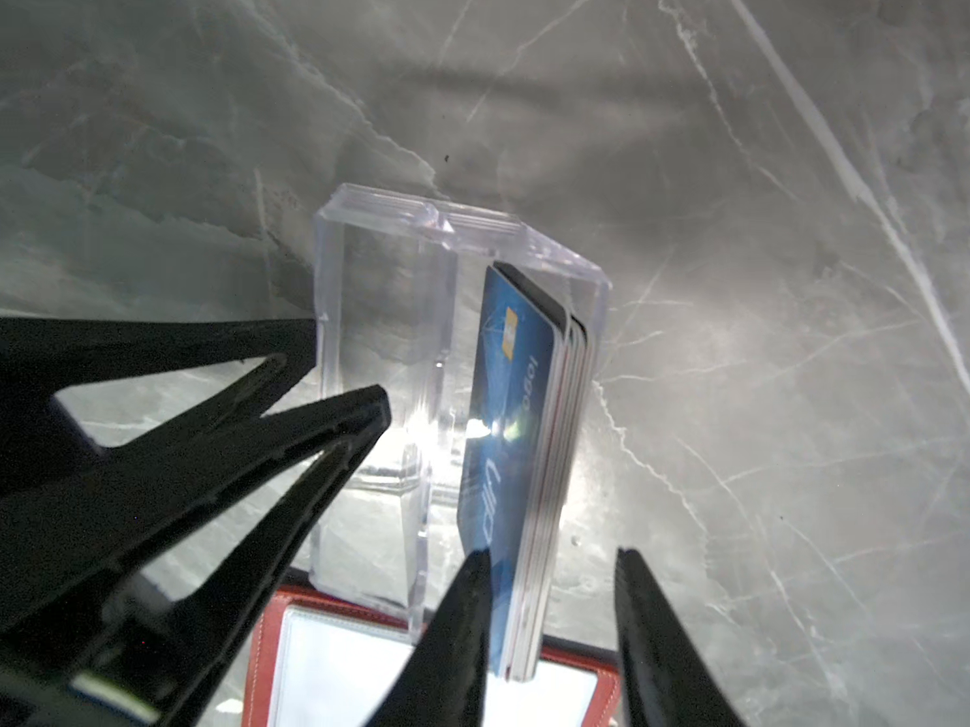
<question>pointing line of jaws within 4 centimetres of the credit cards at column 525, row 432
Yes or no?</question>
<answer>Yes</answer>
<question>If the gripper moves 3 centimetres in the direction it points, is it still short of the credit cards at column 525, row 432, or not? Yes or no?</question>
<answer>No</answer>
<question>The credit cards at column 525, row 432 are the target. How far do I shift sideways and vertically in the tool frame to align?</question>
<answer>Left by 0.3 centimetres, then up by 2.3 centimetres</answer>
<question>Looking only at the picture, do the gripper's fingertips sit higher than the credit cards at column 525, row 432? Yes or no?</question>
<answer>No</answer>
